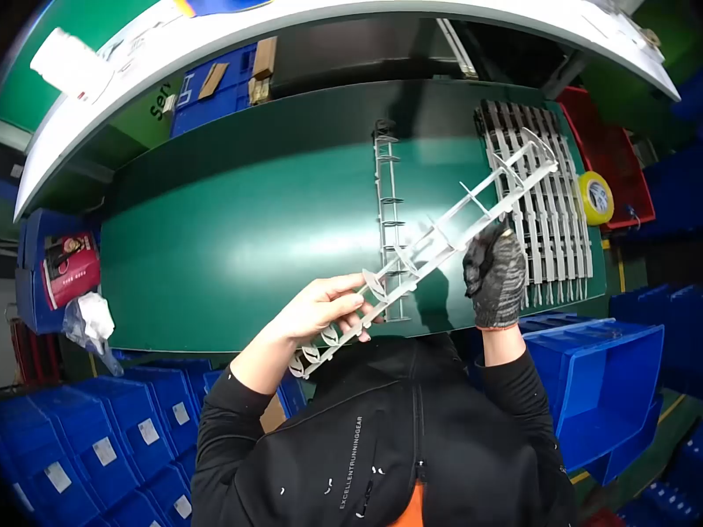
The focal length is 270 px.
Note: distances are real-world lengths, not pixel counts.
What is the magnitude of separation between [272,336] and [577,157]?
0.781 m

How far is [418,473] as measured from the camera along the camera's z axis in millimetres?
164

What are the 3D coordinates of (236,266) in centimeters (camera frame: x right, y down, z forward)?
(-25.6, 0.5, 56.0)

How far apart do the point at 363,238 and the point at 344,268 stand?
7.2cm

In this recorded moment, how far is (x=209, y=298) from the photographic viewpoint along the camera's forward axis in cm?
55.6

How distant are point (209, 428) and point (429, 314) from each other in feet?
1.439

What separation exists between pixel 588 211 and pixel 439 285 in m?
0.428

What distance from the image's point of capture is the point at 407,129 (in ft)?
1.795

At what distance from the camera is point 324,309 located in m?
0.307

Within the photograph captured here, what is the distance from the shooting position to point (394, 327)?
50.8cm

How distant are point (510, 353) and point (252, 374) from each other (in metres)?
0.339

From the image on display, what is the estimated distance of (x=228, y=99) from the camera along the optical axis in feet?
2.184

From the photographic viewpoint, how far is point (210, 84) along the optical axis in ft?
2.205

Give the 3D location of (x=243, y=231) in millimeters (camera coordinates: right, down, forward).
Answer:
(-248, -75, 580)

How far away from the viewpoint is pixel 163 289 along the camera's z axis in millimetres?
557

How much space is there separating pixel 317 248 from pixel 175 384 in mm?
1151

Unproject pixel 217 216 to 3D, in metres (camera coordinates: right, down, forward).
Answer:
(-0.323, -0.113, 0.587)

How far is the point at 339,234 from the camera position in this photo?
548 mm
